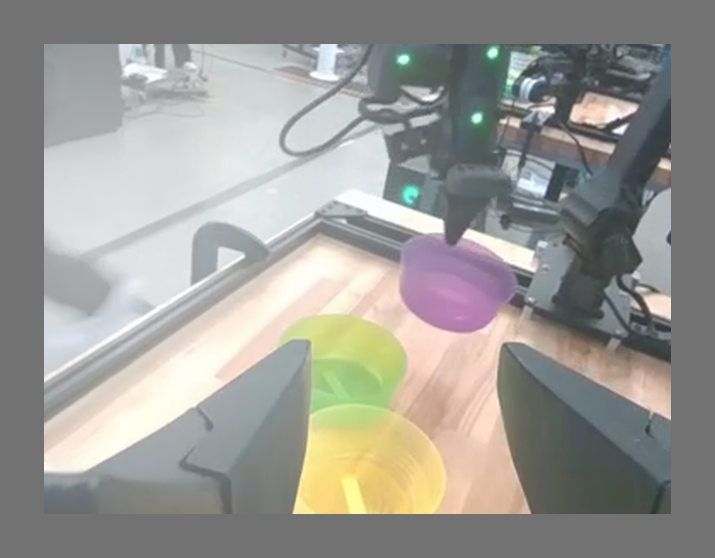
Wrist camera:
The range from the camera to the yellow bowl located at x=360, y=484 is 0.43 m.
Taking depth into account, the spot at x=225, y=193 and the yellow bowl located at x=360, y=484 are 2.61 m apart.
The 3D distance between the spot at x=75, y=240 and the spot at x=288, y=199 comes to 1.06 m.
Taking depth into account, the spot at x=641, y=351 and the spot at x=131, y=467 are 0.70 m apart.
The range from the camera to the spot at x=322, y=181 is 3.20 m.
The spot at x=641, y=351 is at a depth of 0.65 m.
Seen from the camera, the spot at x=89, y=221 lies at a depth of 2.43 m.
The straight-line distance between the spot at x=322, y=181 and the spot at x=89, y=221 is 1.29 m.
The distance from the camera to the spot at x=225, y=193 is 2.88 m.
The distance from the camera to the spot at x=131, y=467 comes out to 0.06 m.
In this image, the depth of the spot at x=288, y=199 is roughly 2.93 m.
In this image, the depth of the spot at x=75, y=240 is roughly 2.28 m.
